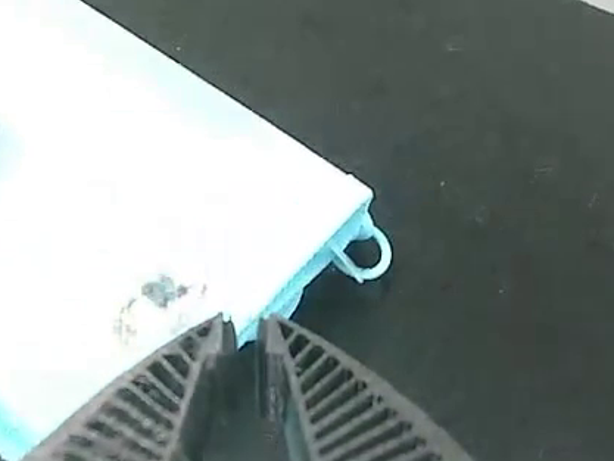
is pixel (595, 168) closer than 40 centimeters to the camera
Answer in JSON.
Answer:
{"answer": true}
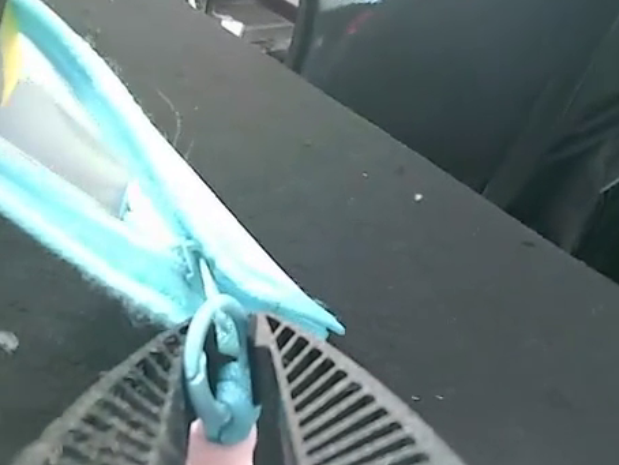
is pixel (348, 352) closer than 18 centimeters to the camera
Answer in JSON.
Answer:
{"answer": false}
